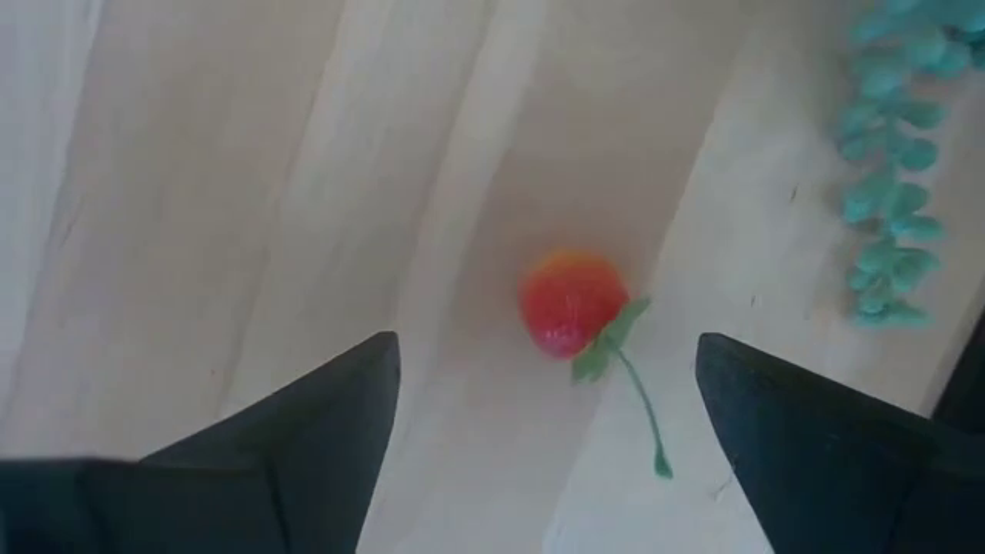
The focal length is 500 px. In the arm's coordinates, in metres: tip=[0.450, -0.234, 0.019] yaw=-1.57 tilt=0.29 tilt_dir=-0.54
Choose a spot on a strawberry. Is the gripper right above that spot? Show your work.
Strawberry: at (579, 310)
Going straight down, the gripper lands at: (519, 340)
Offset right in the image ≈ 0.014 m
Offset up in the image ≈ 0.009 m
Image right, in the arm's axes = (cos(yaw), sin(yaw)) = (cos(-1.57), sin(-1.57)) = (0.001, -1.000)
Image up, in the arm's axes = (-sin(yaw), cos(yaw)) = (1.000, 0.001)
Move = offset right × image right + offset up × image up = 0.014 × (0.001, -1.000) + 0.009 × (1.000, 0.001) = (0.009, -0.014) m
New position = tip + move = (0.450, -0.234) + (0.009, -0.014) = (0.459, -0.248) m
Length of the move = √(0.009² + (-0.014)²) = 0.017 m
Lined up (within 0.02 m)? 0.017 < 0.02, so yes
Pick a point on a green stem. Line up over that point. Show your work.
Green stem: at (662, 467)
Going straight down, the gripper lands at: (519, 340)
Offset right in the image ≈ 0.043 m
Offset up in the image ≈ -0.039 m
Image right, in the arm's axes = (cos(yaw), sin(yaw)) = (cos(-1.57), sin(-1.57)) = (0.001, -1.000)
Image up, in the arm's axes = (-sin(yaw), cos(yaw)) = (1.000, 0.001)
Move = offset right × image right + offset up × image up = 0.043 × (0.001, -1.000) + (-0.039) × (1.000, 0.001) = (-0.039, -0.043) m
New position = tip + move = (0.450, -0.234) + (-0.039, -0.043) = (0.411, -0.277) m
Length of the move = √((-0.039)² + (-0.043)²) = 0.058 m
Lined up before moving (within 0.02 m)? 0.058 ≥ 0.02, so no
